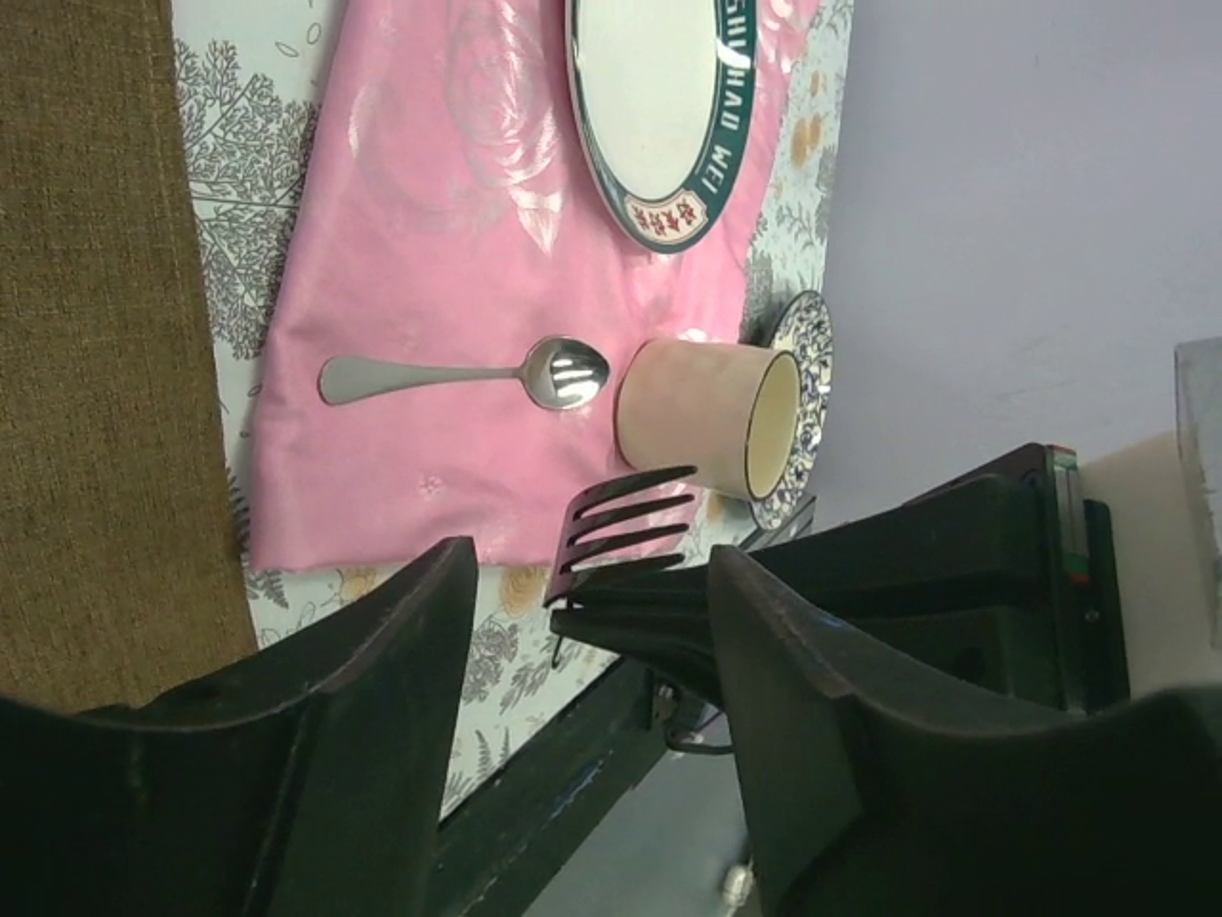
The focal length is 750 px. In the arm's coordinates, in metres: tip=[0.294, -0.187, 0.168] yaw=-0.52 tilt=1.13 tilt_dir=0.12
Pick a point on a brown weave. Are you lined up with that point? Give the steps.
Brown weave: at (121, 574)
Spot straight below the gripper: (171, 450)
Offset right in the image: about -0.019 m
Offset up in the image: about -0.034 m
Image right, in the arm's axes = (cos(yaw), sin(yaw)) = (cos(-0.52), sin(-0.52)) = (0.868, -0.497)
Image up, in the arm's axes = (-sin(yaw), cos(yaw)) = (0.497, 0.868)
Move = offset right * image right + offset up * image up = -0.019 * (0.868, -0.497) + (-0.034) * (0.497, 0.868) = (-0.033, -0.020) m
Target = tip + move = (0.294, -0.187) + (-0.033, -0.020) = (0.261, -0.207) m
Distance to move = sqrt((-0.033)^2 + (-0.020)^2) = 0.039 m
Lined up (within 0.02 m)? 0.039 >= 0.02, so no
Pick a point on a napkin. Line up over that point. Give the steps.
Napkin: at (455, 237)
Spot straight below the gripper: (171, 450)
Offset right in the image: about 0.125 m
Offset up in the image: about 0.059 m
Image right, in the arm's axes = (cos(yaw), sin(yaw)) = (cos(-0.52), sin(-0.52)) = (0.868, -0.497)
Image up, in the arm's axes = (-sin(yaw), cos(yaw)) = (0.497, 0.868)
Move = offset right * image right + offset up * image up = 0.125 * (0.868, -0.497) + 0.059 * (0.497, 0.868) = (0.138, -0.011) m
Target = tip + move = (0.294, -0.187) + (0.138, -0.011) = (0.432, -0.198) m
Distance to move = sqrt(0.138^2 + (-0.011)^2) = 0.138 m
Lined up already (within 0.02 m)? 0.138 >= 0.02, so no
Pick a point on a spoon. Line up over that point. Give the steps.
Spoon: at (562, 373)
Spot straight below the gripper: (171, 450)
Offset right in the image: about 0.186 m
Offset up in the image: about -0.005 m, after correcting for the viewing angle (in raw pixels, the point is above the landing spot)
Image right, in the arm's axes = (cos(yaw), sin(yaw)) = (cos(-0.52), sin(-0.52)) = (0.868, -0.497)
Image up, in the arm's axes = (-sin(yaw), cos(yaw)) = (0.497, 0.868)
Move = offset right * image right + offset up * image up = 0.186 * (0.868, -0.497) + (-0.005) * (0.497, 0.868) = (0.159, -0.097) m
Target = tip + move = (0.294, -0.187) + (0.159, -0.097) = (0.453, -0.284) m
Distance to move = sqrt(0.159^2 + (-0.097)^2) = 0.186 m
Lined up already (within 0.02 m)? 0.186 >= 0.02, so no
